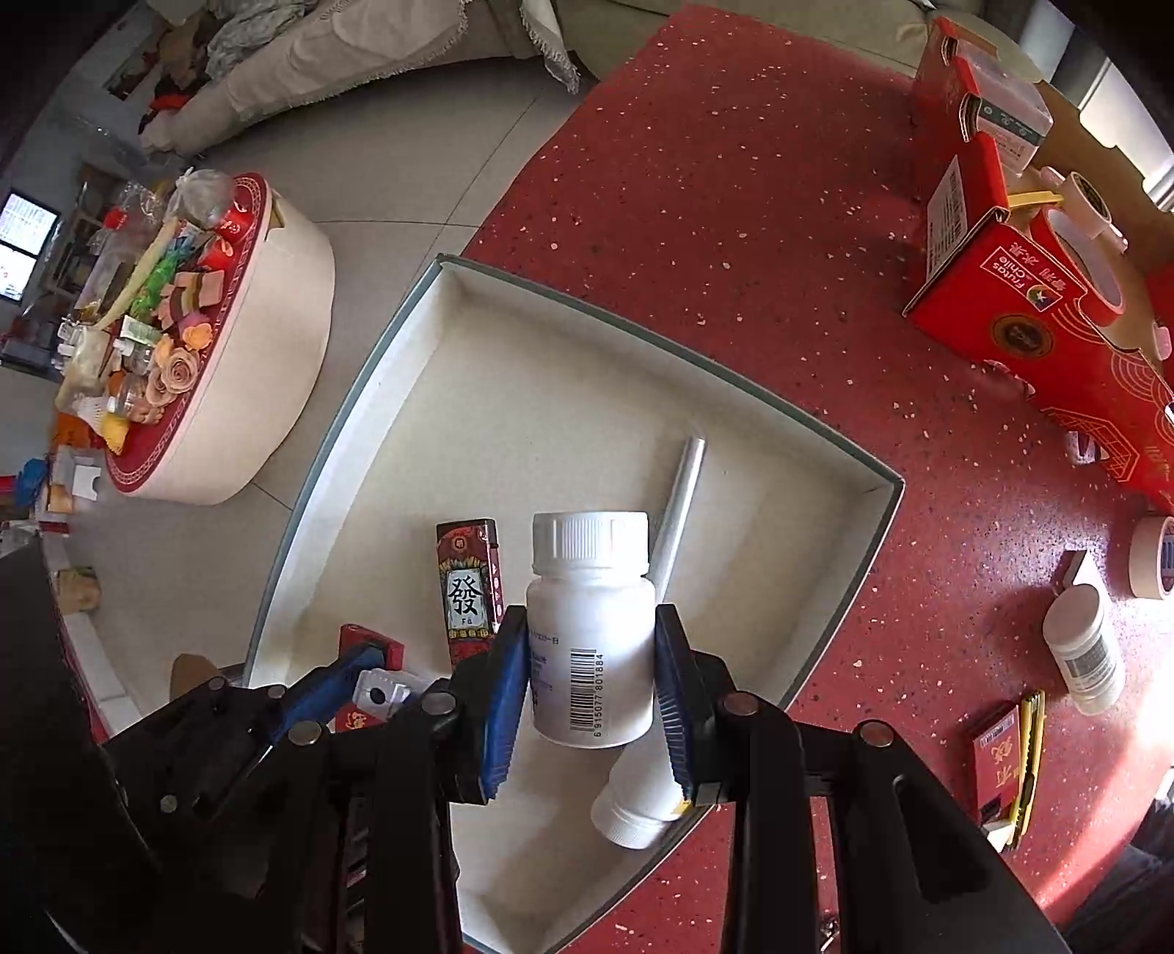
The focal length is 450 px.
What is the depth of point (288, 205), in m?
0.66
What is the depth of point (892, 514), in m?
0.13
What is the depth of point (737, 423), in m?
0.17
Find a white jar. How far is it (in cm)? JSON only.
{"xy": [588, 601], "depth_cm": 10.0}
